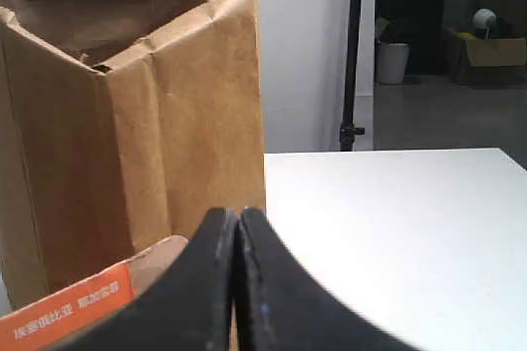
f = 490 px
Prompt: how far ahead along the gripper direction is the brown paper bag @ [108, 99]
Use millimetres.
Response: approximately 120 mm

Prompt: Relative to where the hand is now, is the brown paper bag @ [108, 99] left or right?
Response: left

